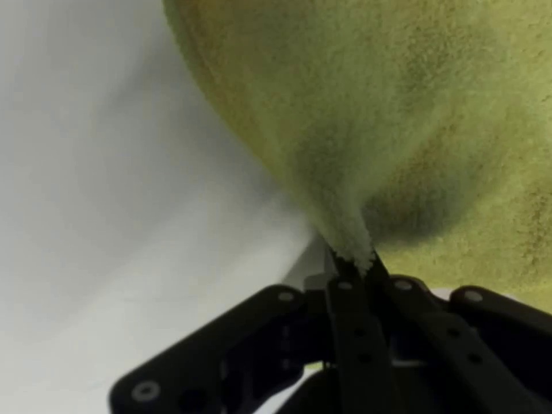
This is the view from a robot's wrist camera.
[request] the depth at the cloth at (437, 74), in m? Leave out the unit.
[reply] 0.150
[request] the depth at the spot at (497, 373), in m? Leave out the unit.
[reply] 0.083
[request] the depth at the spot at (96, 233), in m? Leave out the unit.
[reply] 0.187
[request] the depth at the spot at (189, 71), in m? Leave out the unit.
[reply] 0.162
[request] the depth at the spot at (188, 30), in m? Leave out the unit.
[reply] 0.151
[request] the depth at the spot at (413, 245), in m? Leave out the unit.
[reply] 0.168
